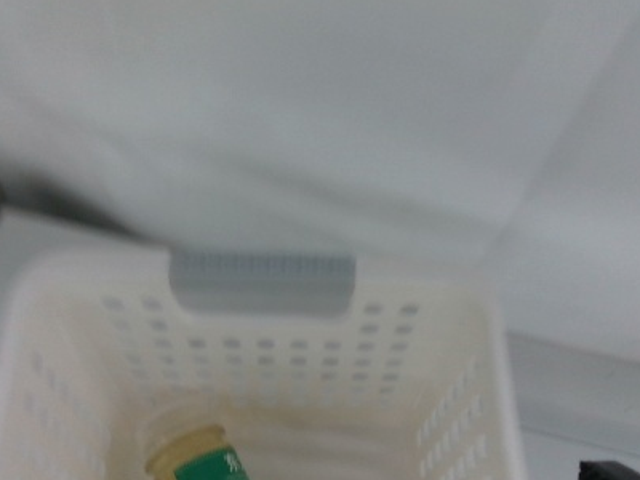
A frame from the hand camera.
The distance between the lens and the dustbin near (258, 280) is 28.5 centimeters.
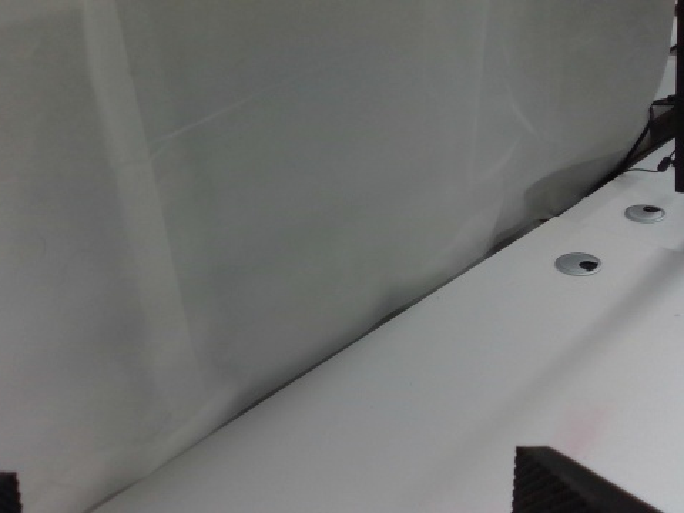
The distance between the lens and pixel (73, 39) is 40.6 centimeters.
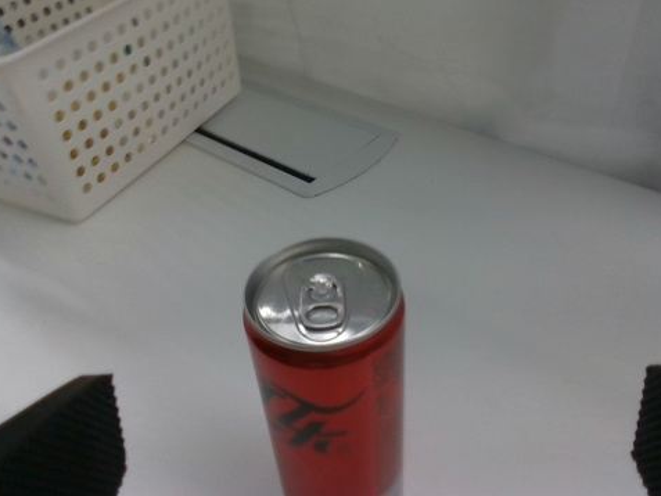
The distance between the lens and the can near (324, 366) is 19.0 centimeters.
